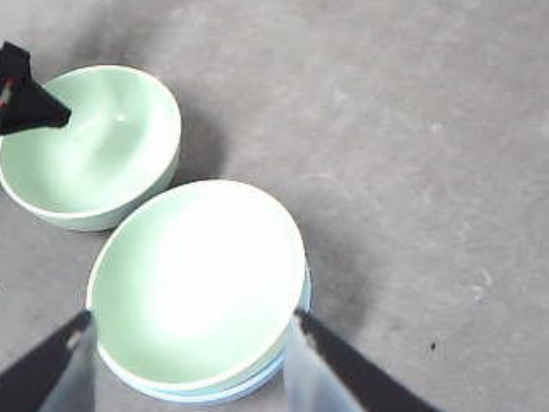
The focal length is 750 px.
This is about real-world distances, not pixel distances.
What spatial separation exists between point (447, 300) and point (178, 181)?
20.8 cm

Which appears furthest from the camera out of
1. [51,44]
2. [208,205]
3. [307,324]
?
[51,44]

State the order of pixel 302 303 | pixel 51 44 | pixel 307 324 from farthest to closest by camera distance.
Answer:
pixel 51 44 → pixel 302 303 → pixel 307 324

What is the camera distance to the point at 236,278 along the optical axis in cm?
47.3

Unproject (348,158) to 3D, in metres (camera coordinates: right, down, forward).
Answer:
(0.053, -0.035, 0.552)

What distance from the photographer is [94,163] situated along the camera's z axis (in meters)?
0.567

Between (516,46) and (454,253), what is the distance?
187mm

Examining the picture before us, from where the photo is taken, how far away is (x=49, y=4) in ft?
2.238

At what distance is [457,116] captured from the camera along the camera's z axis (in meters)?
0.560

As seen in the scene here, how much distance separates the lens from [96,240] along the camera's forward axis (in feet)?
1.765

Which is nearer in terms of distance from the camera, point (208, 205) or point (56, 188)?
point (208, 205)

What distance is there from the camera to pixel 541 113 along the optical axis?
1.810 feet

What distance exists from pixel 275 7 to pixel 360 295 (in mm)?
279

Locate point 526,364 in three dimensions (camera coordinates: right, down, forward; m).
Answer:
(0.143, 0.091, 0.456)

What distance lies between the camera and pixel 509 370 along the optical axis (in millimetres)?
456

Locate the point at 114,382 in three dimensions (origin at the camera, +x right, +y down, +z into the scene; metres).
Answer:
(-0.102, 0.113, 0.478)

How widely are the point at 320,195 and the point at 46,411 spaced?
0.450m

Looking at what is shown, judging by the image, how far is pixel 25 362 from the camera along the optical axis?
10.4cm

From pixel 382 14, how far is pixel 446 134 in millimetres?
133

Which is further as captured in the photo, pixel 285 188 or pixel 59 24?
pixel 59 24

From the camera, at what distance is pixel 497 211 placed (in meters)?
0.513

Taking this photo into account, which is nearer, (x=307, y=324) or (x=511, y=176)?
(x=307, y=324)

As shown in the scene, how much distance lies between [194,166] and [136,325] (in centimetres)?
15.2
